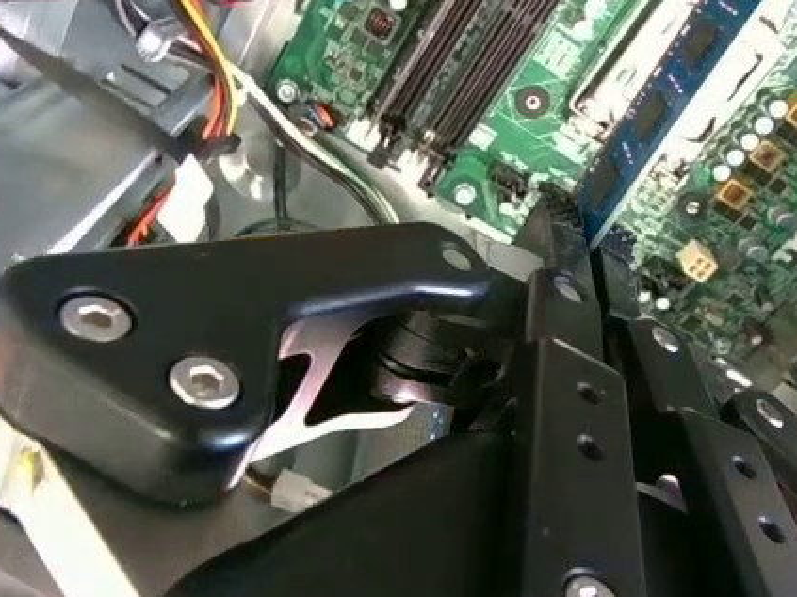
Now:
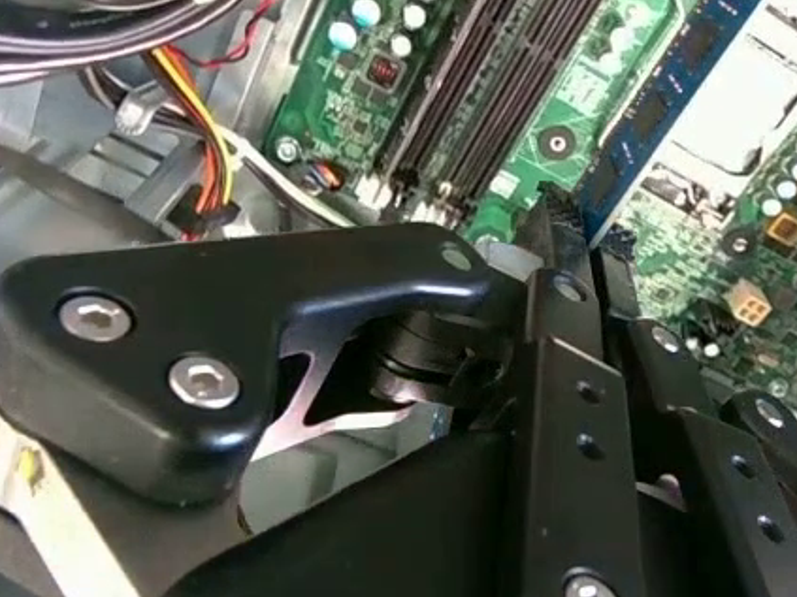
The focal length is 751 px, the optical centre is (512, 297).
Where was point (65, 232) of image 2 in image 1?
[91, 135]
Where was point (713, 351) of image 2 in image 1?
[663, 305]
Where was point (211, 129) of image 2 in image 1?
[221, 63]
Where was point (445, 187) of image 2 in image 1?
[429, 135]
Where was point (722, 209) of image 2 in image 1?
[678, 173]
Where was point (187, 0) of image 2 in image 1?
out of view
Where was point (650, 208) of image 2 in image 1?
hidden
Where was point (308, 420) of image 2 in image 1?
on the gripper
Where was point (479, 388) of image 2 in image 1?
on the gripper
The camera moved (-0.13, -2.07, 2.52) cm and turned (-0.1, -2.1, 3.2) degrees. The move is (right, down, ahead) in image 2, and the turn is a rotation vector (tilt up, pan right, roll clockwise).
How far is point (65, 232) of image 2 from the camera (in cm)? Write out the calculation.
In image 1: (91, 135)
Lens distortion: small
Without the rotation = (91, 135) rotated by (0.1, 2.1, -3.2) degrees = (118, 159)
Shift in y = 159 - 232 = -73 px
Pixels from centre = 159 - 297 = -138 px
Depth = (focal length * move down - pixels from centre * move ahead) / shift = (751 * (-2.07) - (-138) * 2.52) / (-73) = (-1554.57 - (-347.76)) / (-73) = -1206.81 / (-73) = 16.5 cm
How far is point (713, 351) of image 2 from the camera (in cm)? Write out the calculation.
In image 1: (663, 305)
Lens distortion: small
Without the rotation = (663, 305) rotated by (0.1, 2.1, -3.2) degrees = (692, 294)
Shift in y = 294 - 351 = -57 px
Pixels from centre = 294 - 297 = -3 px
Depth = (focal length * move down - pixels from centre * move ahead) / shift = (751 * (-2.07) - (-3) * 2.52) / (-57) = (-1554.57 - (-7.56)) / (-57) = -1547.01 / (-57) = 27.1 cm
